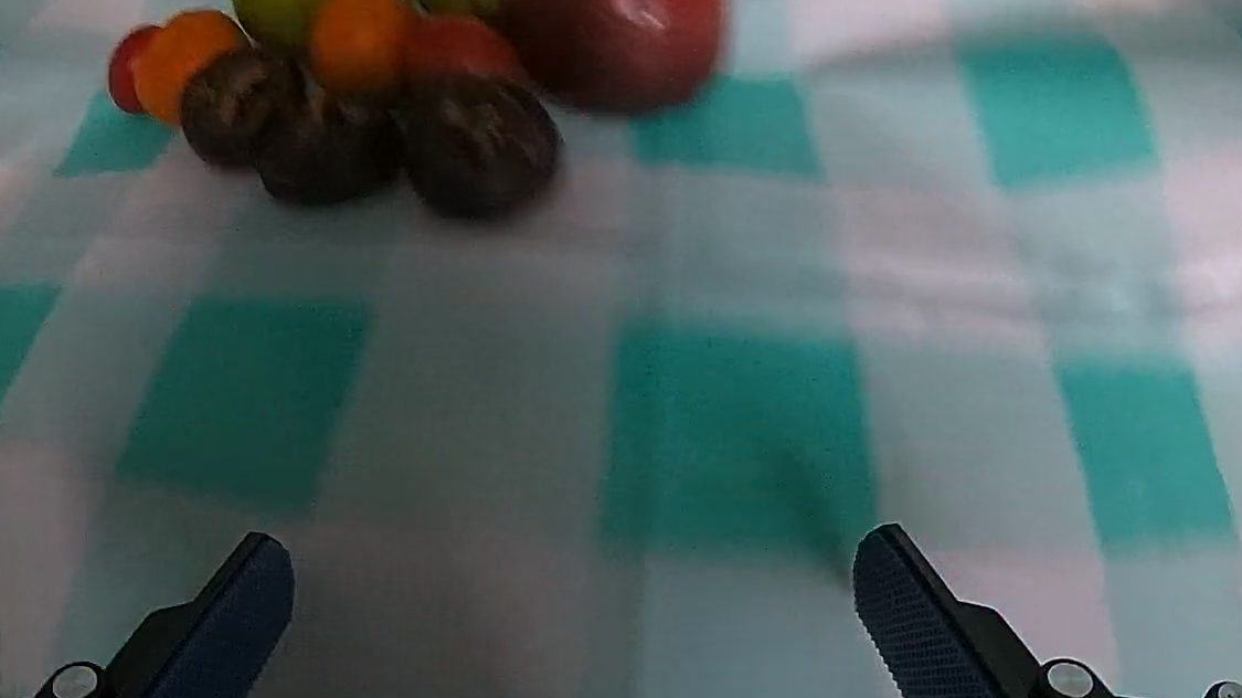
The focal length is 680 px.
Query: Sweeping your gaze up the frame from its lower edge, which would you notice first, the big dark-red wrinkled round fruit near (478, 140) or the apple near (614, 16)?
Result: the big dark-red wrinkled round fruit
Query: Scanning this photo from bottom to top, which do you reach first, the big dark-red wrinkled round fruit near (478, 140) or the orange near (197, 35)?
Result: the big dark-red wrinkled round fruit
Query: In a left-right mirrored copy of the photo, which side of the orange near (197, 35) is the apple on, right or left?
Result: left
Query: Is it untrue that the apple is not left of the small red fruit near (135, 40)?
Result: no
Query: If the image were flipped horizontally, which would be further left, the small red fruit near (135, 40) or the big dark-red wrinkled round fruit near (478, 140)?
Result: the big dark-red wrinkled round fruit
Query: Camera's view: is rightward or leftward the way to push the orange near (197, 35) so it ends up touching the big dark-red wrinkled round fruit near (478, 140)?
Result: rightward
